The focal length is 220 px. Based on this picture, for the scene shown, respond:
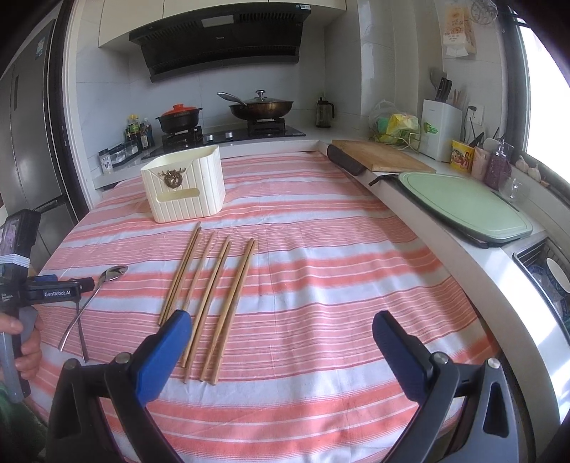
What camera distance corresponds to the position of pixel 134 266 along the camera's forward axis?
313 millimetres

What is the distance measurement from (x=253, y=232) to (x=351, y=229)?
0.567 feet

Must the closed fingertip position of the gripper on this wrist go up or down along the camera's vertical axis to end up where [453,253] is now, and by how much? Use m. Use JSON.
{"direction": "up", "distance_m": 0.026}

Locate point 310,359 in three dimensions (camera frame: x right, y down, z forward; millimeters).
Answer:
(28, 111, 193)

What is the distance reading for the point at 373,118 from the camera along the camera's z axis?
0.78 m

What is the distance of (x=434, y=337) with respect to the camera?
19.1 cm

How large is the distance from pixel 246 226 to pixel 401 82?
98.0 cm

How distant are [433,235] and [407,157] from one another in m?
0.38

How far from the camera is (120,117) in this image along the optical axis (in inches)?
33.41

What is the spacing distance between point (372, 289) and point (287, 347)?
13.5 centimetres

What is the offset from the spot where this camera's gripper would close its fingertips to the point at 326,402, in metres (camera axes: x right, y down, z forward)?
(0.039, 0.103, 0.026)

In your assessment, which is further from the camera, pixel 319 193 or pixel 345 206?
pixel 319 193

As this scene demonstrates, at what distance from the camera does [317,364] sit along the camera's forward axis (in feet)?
0.62

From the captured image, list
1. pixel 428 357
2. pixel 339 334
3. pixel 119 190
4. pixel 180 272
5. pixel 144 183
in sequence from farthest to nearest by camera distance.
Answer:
pixel 119 190 > pixel 144 183 > pixel 180 272 > pixel 339 334 > pixel 428 357

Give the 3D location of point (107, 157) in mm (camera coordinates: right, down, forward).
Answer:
(-806, -408, 708)

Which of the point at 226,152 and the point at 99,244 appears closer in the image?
the point at 99,244

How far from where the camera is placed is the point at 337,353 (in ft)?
0.65

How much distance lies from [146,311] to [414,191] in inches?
18.73

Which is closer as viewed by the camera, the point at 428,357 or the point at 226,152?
the point at 428,357

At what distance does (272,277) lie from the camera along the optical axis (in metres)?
0.29

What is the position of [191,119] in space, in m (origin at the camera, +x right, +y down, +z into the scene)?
(-0.446, -0.633, 0.890)

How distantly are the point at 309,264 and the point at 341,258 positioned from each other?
0.167ft

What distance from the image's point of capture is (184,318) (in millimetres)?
106

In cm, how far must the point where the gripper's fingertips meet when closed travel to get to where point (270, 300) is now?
13.7

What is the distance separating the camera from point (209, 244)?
1.143 ft

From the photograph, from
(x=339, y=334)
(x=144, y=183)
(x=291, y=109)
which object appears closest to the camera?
(x=339, y=334)

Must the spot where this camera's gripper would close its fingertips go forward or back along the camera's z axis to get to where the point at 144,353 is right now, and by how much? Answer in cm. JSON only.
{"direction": "back", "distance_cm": 5.9}
